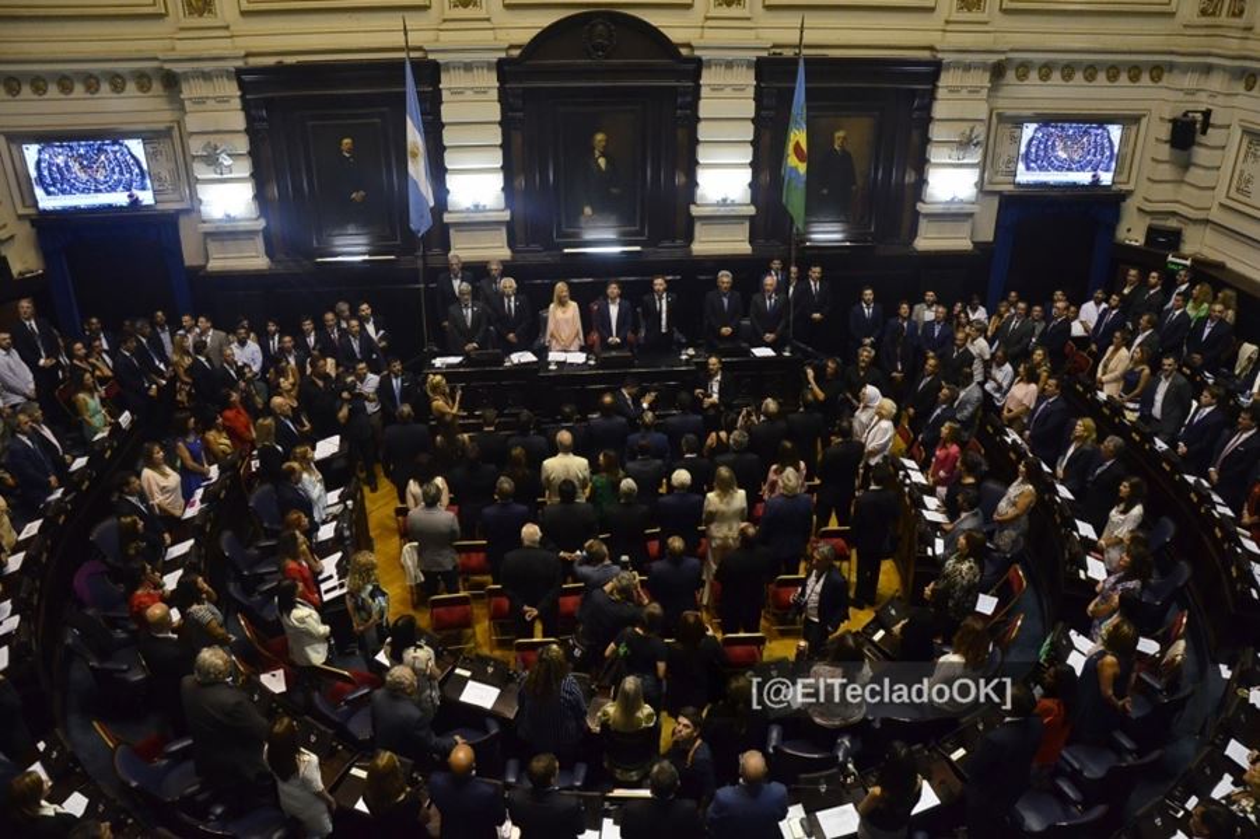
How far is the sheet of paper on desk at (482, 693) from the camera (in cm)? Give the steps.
Edges: (462, 689), (496, 700)
Physical size: about 25.5 cm
Size in the image = sqrt((496 - 462)^2 + (700 - 689)^2) = 36 px
Focal length: about 960 px
Depth = focal length * physical size / size in the image = 960 * 25.5 / 36 = 680.0 cm
